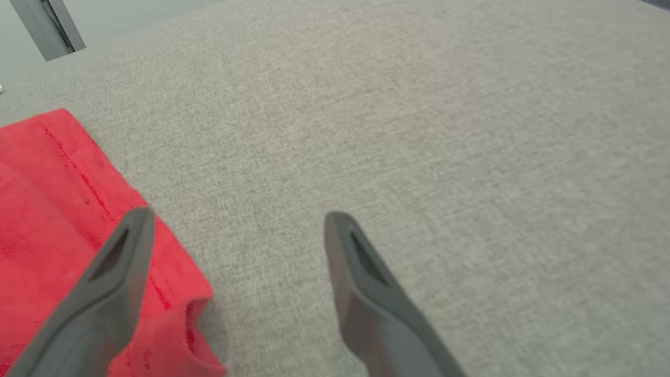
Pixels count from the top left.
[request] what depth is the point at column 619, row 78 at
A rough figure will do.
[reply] 22 cm
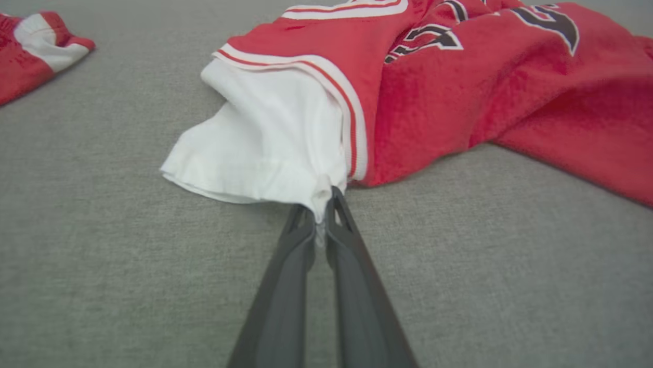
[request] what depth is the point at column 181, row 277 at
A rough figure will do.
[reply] 11 cm
